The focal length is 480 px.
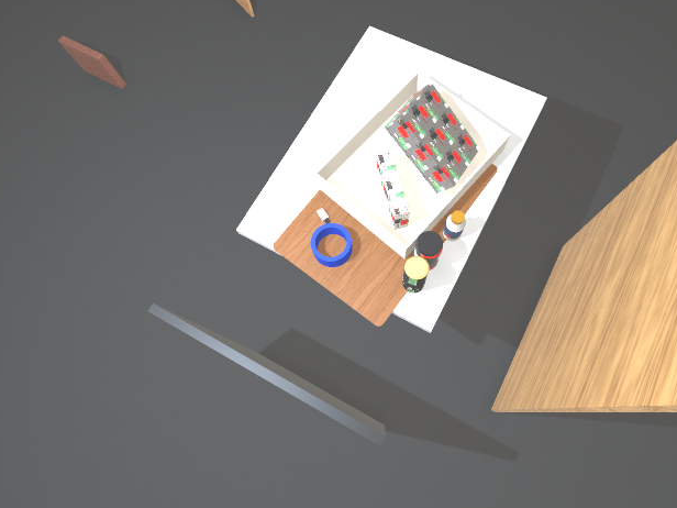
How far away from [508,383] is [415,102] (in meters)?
1.133

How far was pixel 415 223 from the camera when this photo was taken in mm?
1208

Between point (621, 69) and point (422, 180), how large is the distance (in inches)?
64.70

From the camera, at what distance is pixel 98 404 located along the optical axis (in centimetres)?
196.3

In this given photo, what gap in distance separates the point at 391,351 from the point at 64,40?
202.9cm

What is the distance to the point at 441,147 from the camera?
1.127m

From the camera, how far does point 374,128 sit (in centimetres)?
128.0

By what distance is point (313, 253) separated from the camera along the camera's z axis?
1.164m

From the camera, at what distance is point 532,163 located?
6.943ft

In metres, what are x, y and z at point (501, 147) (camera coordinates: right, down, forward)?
(0.416, -0.269, 1.207)

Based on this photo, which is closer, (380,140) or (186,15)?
(380,140)

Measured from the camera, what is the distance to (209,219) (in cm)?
217.1

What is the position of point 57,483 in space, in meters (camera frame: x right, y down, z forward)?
(-1.050, 0.861, 1.884)

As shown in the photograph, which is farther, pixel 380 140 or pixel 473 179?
pixel 380 140

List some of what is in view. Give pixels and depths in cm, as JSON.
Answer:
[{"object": "can", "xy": [414, 274], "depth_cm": 103.3}, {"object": "box", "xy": [392, 188], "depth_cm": 113.9}]

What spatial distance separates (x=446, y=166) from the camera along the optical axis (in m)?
1.125

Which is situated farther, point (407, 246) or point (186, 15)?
point (186, 15)

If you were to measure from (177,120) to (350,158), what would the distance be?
1384 millimetres
